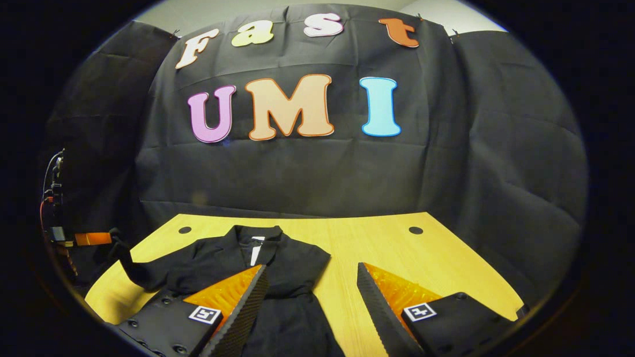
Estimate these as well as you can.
<question>Depth check: which is nearer the camera, the point at 290,256 or the point at 348,122?</question>
<answer>point at 290,256</answer>
<question>Camera distance of the point at 156,123 in mm?</question>
<answer>782</answer>
<question>does the point at 290,198 sit further than 500mm away from the lens
(Y/N)</question>
<answer>Y.</answer>
<question>depth from camera for the point at 233,166
Measure in mm.</question>
<answer>817</answer>
<question>I need to know if the point at 153,144 is closer than 400mm to the camera. (Y/N)</question>
<answer>N.</answer>
